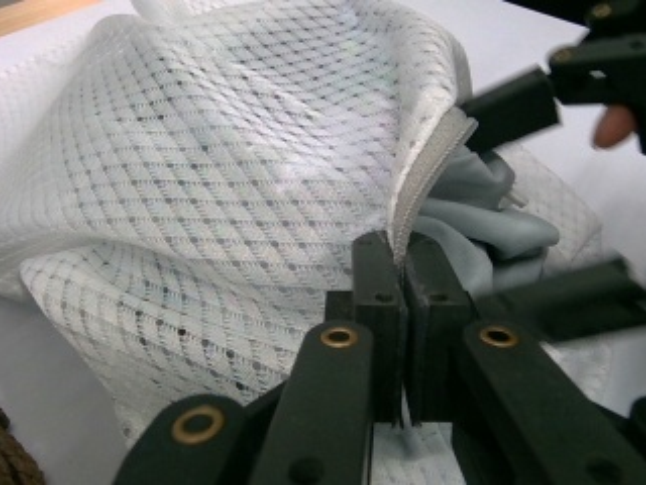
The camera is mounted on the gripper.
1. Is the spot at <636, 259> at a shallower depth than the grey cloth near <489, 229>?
nope
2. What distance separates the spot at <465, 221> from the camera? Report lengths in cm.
14.7
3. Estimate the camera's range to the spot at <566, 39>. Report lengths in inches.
13.1
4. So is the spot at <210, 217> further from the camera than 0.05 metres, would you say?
yep
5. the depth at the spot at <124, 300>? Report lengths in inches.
5.2
